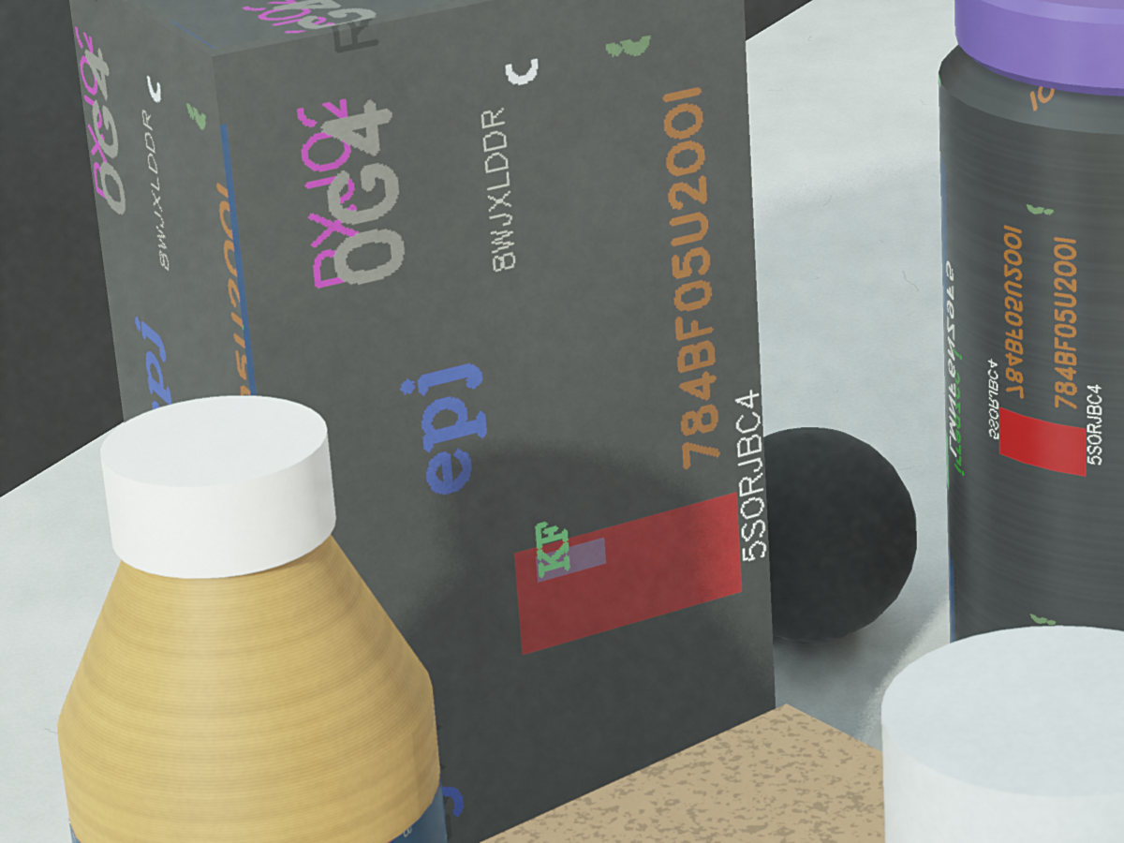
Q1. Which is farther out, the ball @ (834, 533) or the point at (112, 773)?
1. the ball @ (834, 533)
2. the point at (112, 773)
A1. 1. the ball @ (834, 533)

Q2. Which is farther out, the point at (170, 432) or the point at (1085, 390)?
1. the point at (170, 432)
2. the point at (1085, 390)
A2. 2. the point at (1085, 390)

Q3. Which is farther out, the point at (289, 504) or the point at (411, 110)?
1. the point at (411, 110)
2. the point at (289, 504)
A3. 1. the point at (411, 110)

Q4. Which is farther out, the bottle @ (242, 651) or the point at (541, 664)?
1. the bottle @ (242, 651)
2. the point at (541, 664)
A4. 2. the point at (541, 664)

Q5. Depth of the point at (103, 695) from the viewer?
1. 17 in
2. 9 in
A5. 1. 17 in

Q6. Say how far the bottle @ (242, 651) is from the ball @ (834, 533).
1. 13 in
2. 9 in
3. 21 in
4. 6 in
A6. 2. 9 in

